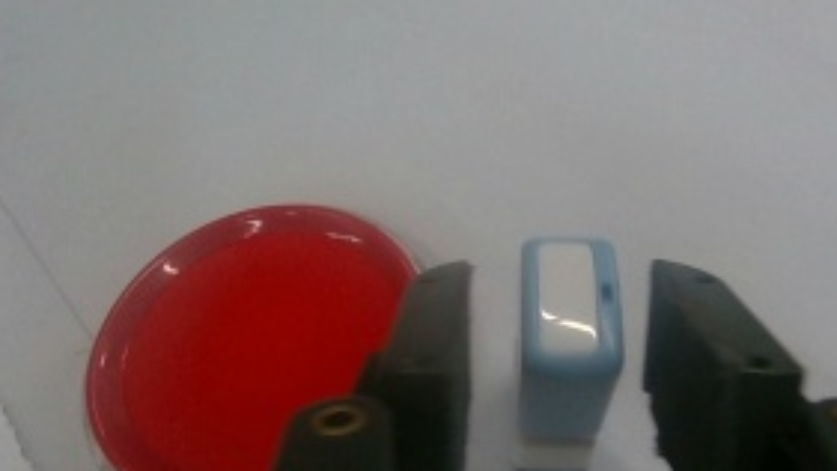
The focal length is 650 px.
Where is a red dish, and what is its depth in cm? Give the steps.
Position in the image: (245, 326)
Endpoints: (114, 466), (354, 218)
Size in the image = √((354 − 114)² + (466 − 218)²) = 345 px
Real size ≈ 7.4 cm
Depth = focal length × real size / size in the image = 650 × 7.4 / 345 = 13.9 cm
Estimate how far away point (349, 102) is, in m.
0.206
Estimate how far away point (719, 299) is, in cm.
8.8
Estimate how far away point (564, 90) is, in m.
0.205
